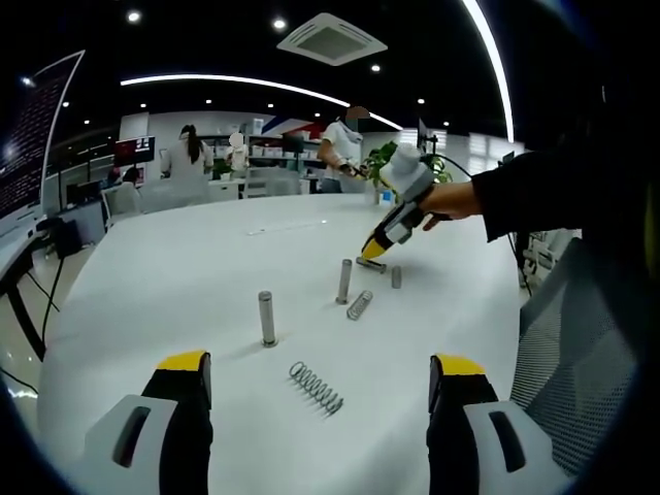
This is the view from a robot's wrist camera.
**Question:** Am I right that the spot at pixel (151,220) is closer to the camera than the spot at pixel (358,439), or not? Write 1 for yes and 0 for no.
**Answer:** 0

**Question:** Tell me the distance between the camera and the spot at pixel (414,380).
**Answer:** 166 mm

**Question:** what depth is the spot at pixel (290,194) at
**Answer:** 2685 mm

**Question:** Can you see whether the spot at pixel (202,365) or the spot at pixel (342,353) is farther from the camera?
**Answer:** the spot at pixel (342,353)

